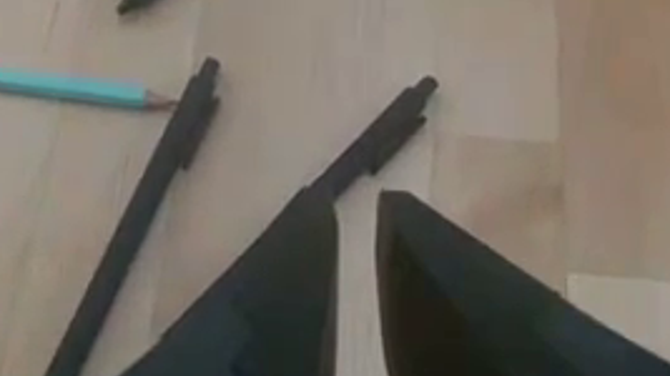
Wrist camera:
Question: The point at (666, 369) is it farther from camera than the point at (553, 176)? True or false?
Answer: False

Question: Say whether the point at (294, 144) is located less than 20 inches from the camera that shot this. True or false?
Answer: True

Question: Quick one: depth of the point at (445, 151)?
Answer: Approx. 12.1 inches

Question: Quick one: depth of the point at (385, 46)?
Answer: Approx. 12.6 inches

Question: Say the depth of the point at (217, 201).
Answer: Approx. 11.6 inches

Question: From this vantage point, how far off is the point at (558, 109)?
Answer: Approx. 12.5 inches

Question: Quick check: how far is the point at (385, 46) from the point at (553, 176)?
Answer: Approx. 3.1 inches

